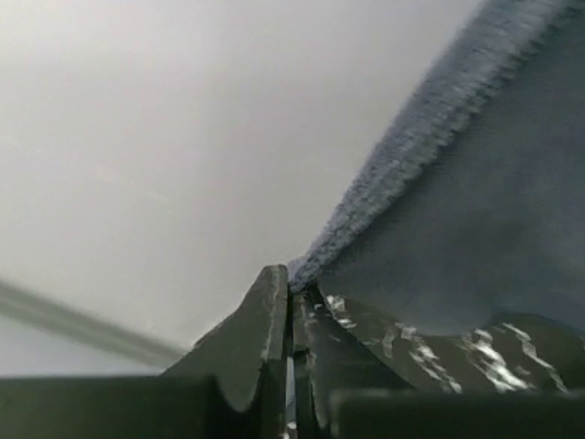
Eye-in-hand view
Operator: Which of the spot at column 141, row 232 and the spot at column 138, row 116 is at the front, depth-wise?
Robot: That would be the spot at column 138, row 116.
Operator: Need depth of the spot at column 187, row 30 from the camera. In inches, please.
Robot: Maybe 22.8 inches.
Operator: Who is nearer to the camera, the spot at column 123, row 235 or the spot at column 270, row 26?
Robot: the spot at column 270, row 26
Operator: How far does the spot at column 166, row 321 lie from the point of view of this shot in inches?
Robot: Looks like 35.0 inches.
Operator: Quick one: depth of the spot at column 109, row 273 in inches?
Robot: Depth: 30.9 inches.
Operator: How much is the distance from the spot at column 109, row 273 to the spot at column 123, row 235 in inches?
Robot: The distance is about 2.8 inches.
